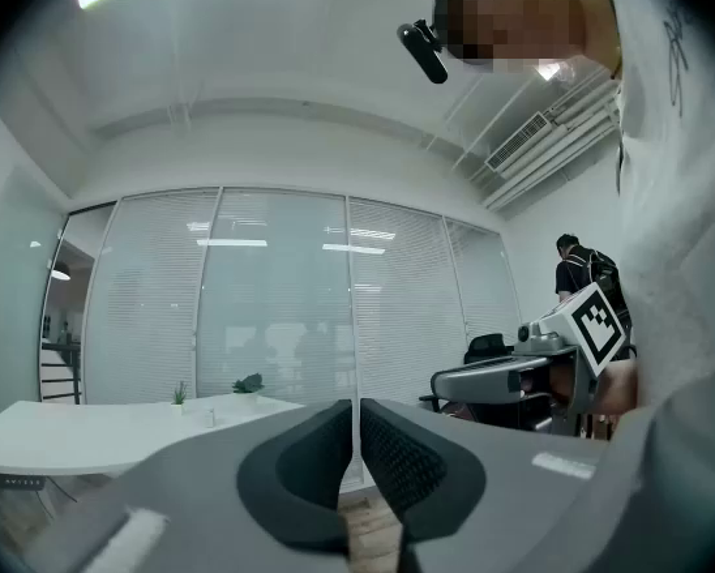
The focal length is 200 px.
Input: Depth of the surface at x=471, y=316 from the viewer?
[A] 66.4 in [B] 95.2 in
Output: [A]
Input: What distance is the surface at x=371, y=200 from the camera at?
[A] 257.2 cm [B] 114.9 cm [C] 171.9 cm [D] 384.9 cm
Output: [C]
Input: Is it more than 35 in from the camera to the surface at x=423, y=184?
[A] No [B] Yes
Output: [B]
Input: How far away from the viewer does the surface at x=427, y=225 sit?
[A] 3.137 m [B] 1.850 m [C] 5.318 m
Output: [B]
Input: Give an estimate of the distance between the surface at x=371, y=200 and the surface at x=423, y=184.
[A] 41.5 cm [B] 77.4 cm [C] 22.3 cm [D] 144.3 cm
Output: [B]
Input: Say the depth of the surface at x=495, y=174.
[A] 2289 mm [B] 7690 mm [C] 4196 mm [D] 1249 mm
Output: [A]
